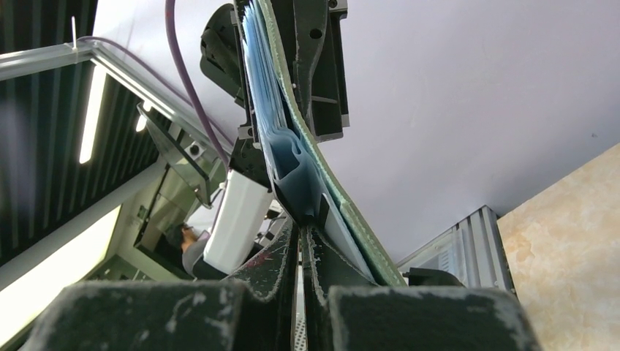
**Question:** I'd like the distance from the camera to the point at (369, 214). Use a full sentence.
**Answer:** The image puts the point at (369, 214) at a depth of 75.6 cm.

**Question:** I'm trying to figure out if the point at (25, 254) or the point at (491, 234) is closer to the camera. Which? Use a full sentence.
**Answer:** Out of the point at (25, 254) and the point at (491, 234), closest to the camera is the point at (491, 234).

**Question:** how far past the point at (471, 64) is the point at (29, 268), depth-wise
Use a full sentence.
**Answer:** The camera's distance to the point at (29, 268) is greater than its distance to the point at (471, 64) by 275.0 cm.

